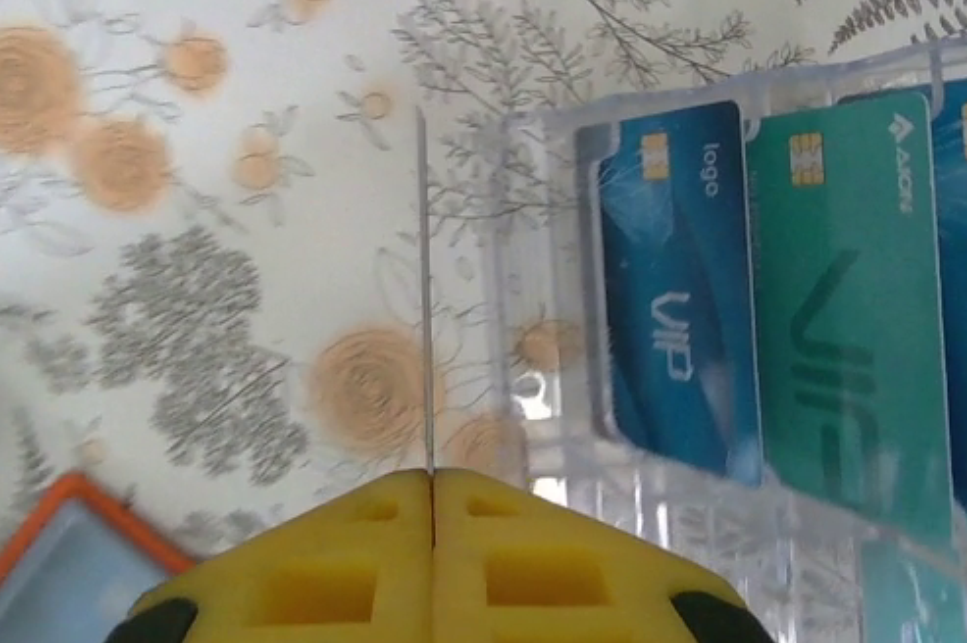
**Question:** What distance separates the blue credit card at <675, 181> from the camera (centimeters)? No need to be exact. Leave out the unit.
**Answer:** 18

